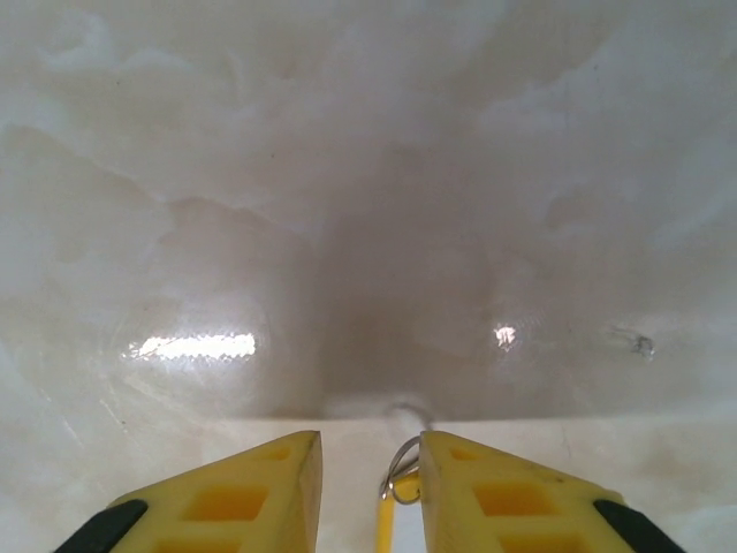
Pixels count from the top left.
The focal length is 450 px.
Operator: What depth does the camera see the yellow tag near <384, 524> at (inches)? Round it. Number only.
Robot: 5
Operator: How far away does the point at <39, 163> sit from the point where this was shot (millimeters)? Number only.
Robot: 84
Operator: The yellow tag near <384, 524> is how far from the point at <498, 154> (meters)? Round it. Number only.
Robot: 0.09
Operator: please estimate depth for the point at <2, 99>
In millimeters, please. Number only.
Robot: 80
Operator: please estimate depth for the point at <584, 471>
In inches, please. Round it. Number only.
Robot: 4
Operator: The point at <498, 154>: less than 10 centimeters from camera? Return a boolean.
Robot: true
